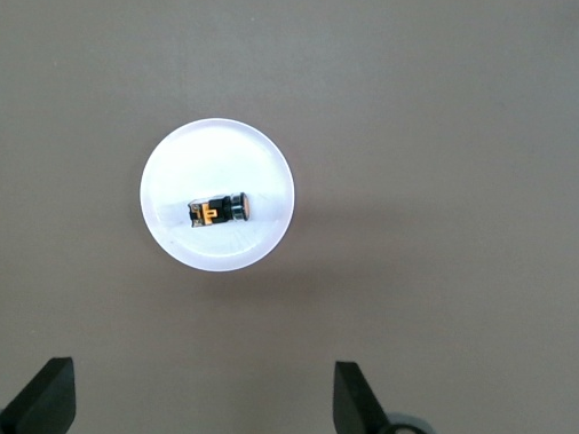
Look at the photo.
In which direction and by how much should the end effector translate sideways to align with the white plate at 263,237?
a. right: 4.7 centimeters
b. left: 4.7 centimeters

a

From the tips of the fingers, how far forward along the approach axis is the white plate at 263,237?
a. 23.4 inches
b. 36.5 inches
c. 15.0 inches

c

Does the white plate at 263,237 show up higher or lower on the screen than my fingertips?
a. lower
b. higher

b

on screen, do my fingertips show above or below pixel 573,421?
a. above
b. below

a

